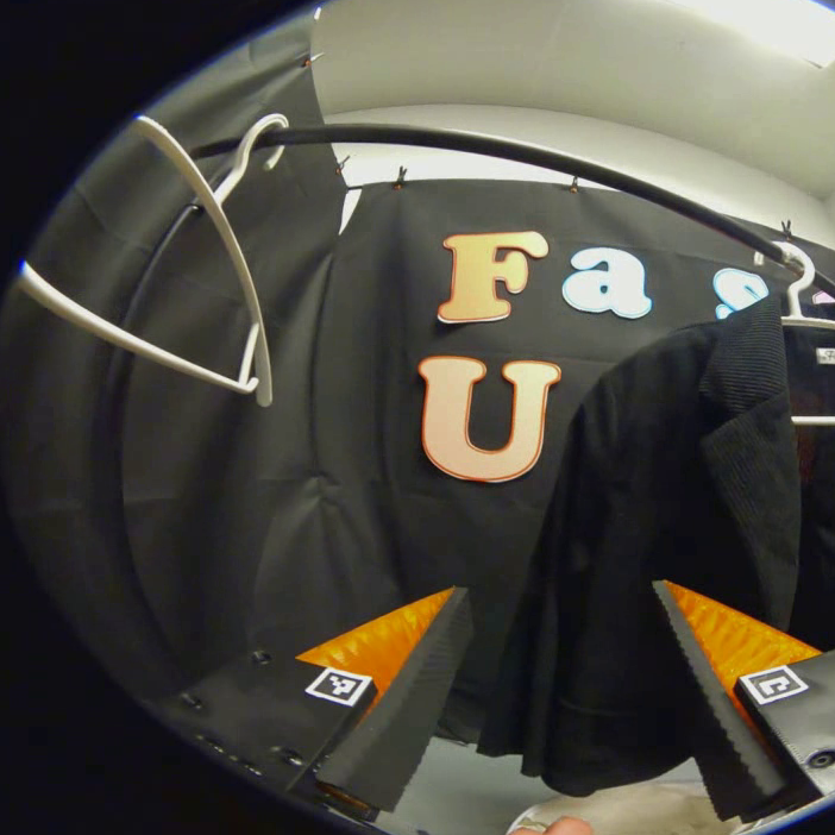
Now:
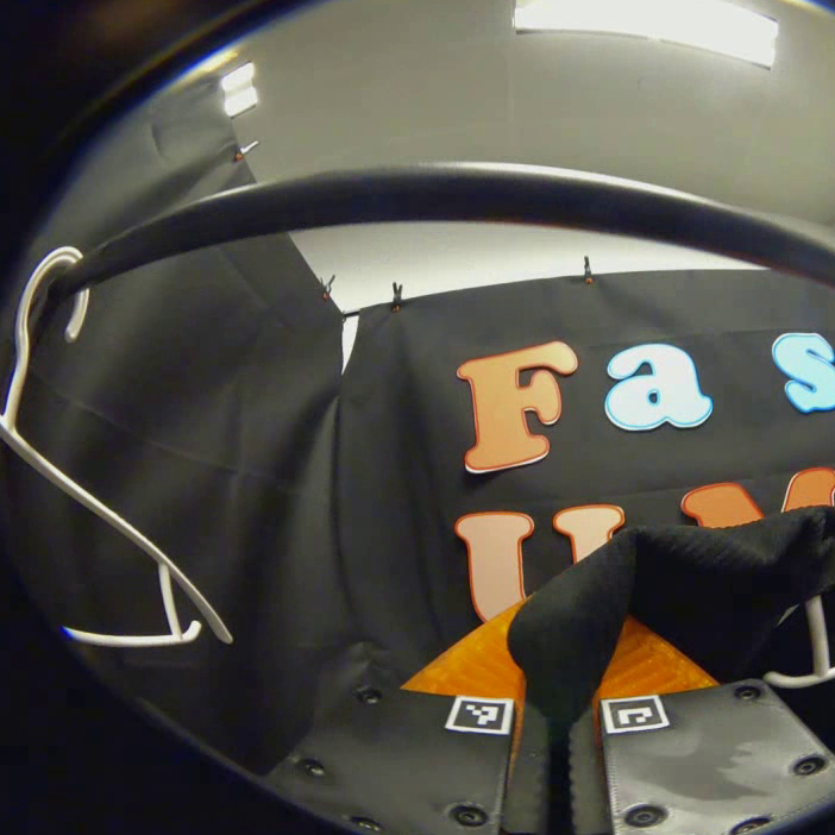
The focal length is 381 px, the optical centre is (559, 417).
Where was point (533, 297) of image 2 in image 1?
[523, 192]
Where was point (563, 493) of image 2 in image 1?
[514, 348]
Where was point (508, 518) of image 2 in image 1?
[466, 362]
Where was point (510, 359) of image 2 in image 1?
[492, 239]
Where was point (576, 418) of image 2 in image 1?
[537, 292]
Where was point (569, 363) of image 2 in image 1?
[540, 250]
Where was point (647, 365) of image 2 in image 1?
[605, 264]
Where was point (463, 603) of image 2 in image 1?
[412, 439]
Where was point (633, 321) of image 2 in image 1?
[602, 229]
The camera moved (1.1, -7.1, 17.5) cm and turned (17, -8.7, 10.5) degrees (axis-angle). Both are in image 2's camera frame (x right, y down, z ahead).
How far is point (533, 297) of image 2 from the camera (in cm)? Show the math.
In image 1: (523, 192)
Lens distortion: too large to triangulate
Depth ≈ 98.3 cm
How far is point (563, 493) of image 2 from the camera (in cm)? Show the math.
In image 1: (514, 348)
Lens distortion: too large to triangulate
Depth ≈ 75.6 cm
